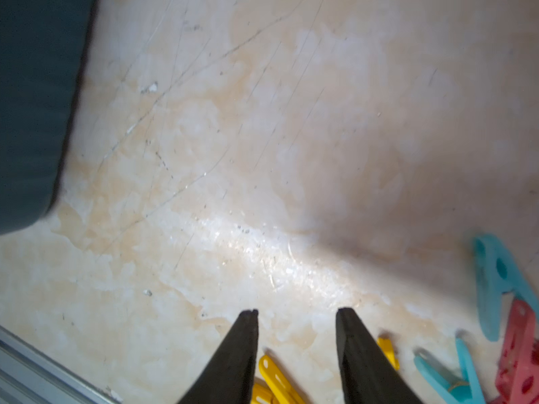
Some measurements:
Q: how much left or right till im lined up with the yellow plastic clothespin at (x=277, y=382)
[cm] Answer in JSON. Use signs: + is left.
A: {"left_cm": 1.6}
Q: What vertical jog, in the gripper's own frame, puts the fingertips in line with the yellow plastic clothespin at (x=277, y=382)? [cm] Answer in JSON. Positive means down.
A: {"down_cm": 8.8}
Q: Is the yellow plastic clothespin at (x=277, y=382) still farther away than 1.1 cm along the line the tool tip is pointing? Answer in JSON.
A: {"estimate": true}
